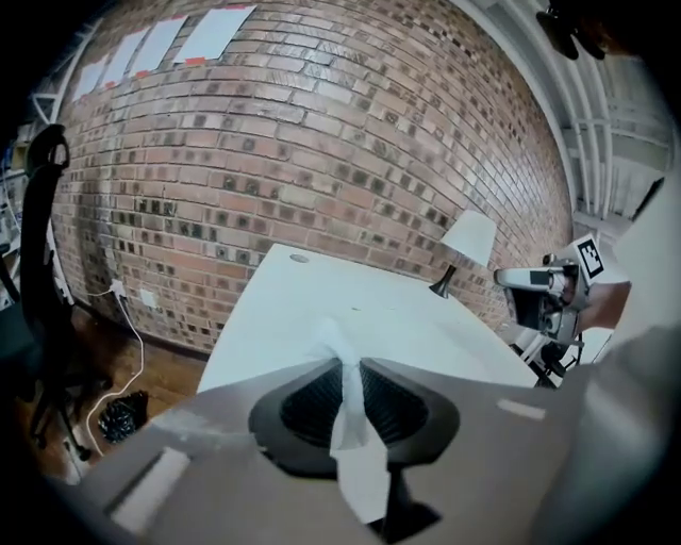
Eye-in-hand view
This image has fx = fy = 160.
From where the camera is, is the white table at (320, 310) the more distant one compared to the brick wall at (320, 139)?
nope
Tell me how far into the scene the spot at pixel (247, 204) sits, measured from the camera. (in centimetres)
44.7 centimetres
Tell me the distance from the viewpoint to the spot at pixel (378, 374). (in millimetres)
83 millimetres
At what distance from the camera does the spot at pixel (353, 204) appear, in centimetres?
52.5 centimetres
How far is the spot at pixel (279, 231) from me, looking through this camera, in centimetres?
51.2 centimetres
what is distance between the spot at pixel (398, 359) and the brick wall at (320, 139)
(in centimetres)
60.4 centimetres
